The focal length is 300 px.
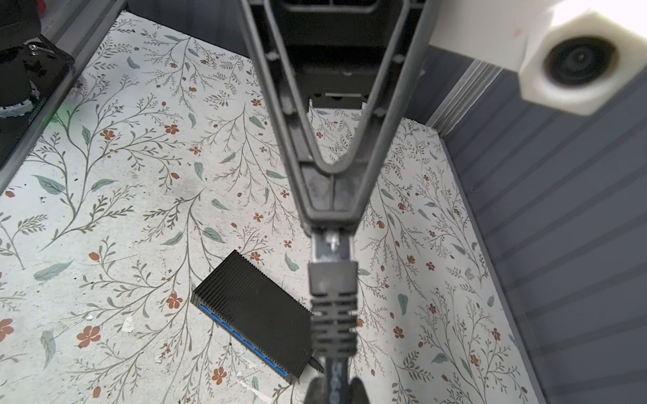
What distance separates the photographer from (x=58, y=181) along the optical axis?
0.360 m

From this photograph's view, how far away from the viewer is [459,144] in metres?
0.774

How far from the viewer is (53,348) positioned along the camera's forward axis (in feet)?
0.899

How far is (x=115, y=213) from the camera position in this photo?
0.363 m

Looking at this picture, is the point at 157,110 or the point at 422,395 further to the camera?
the point at 157,110

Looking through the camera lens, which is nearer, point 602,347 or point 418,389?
point 418,389

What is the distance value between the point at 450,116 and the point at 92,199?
76.7 cm

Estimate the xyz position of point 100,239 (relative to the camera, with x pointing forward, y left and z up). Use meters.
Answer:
(0.341, 0.240, -0.039)

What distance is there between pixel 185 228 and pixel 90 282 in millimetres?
105

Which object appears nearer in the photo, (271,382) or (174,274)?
(271,382)

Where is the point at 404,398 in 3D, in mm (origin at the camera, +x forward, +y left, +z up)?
(361, -102, -231)

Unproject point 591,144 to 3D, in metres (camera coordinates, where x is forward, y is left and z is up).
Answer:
(0.485, -0.442, 0.089)

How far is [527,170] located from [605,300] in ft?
0.830

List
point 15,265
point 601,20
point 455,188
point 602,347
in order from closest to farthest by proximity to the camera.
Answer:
1. point 601,20
2. point 15,265
3. point 602,347
4. point 455,188

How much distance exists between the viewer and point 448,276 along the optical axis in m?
0.511

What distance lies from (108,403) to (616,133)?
719mm

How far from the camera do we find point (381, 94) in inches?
3.51

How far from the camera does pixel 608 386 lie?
1.298 feet

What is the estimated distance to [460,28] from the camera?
115 millimetres

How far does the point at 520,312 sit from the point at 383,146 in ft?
1.986

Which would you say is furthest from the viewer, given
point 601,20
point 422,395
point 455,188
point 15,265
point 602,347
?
point 455,188

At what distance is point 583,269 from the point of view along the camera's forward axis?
45.7 cm

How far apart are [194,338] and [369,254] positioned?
26.4 cm
